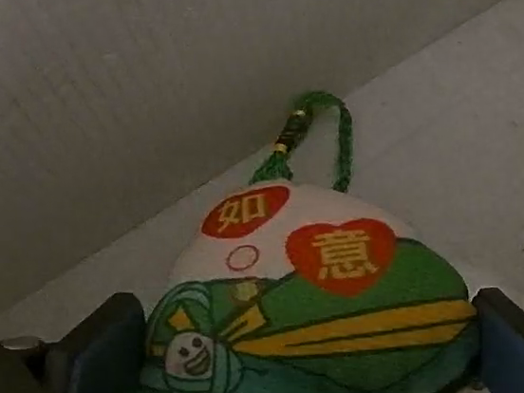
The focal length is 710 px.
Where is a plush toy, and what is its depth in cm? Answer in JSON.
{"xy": [307, 310], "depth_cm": 13.7}
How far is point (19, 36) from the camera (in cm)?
13.4
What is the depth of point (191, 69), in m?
0.17
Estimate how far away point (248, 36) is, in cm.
17.8
